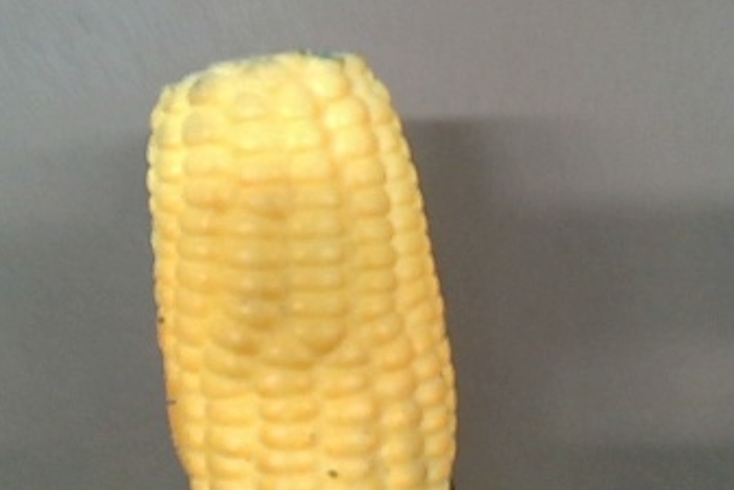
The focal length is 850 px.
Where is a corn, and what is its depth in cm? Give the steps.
Location: (299, 303)
Edge pixels: (167, 408), (451, 374)
Size in pixels = sqrt((451 - 167)**2 + (408 - 374)**2) = 286 px
True size ~ 4.3 cm
Distance = focal length * true size / size in pixels = 850 * 4.3 / 286 = 12.8 cm
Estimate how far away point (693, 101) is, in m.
0.191
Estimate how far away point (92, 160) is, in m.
0.201
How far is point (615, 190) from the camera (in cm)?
19.4
